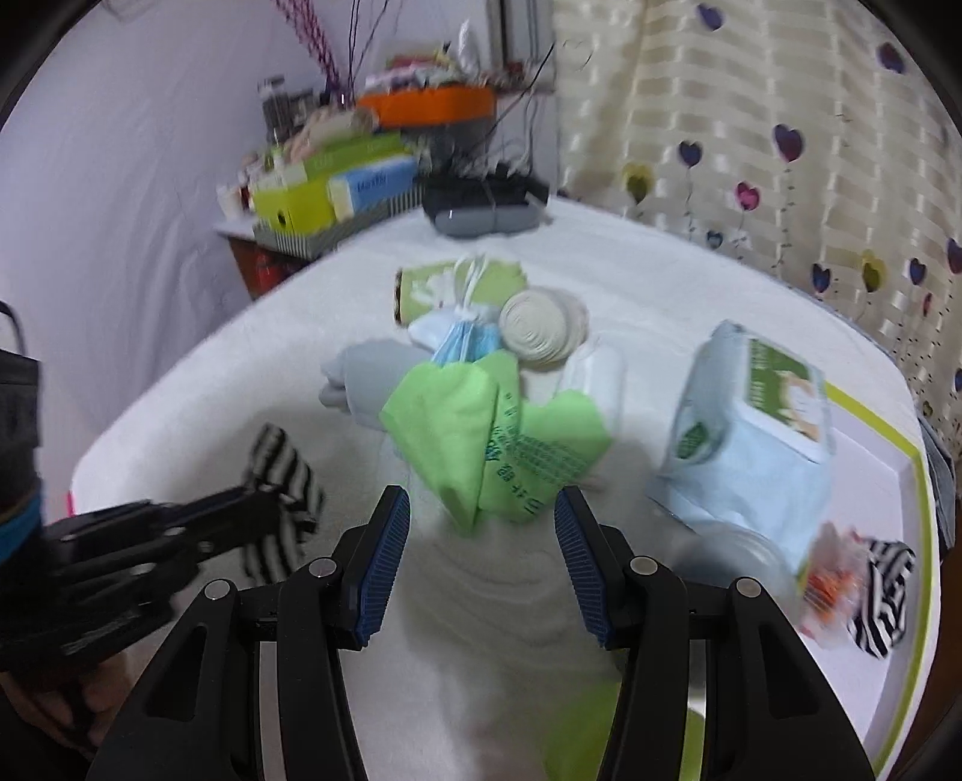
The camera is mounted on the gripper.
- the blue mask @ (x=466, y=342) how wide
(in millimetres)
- approx. 21 mm
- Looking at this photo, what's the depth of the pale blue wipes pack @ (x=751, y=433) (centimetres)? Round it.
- approx. 13 cm
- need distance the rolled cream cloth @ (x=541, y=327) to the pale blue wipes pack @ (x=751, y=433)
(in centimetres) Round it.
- approx. 13 cm
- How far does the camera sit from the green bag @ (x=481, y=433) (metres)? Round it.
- approx. 0.18 m
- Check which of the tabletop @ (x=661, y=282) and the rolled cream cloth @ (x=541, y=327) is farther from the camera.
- the tabletop
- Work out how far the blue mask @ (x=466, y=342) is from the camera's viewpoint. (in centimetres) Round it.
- approx. 18 cm
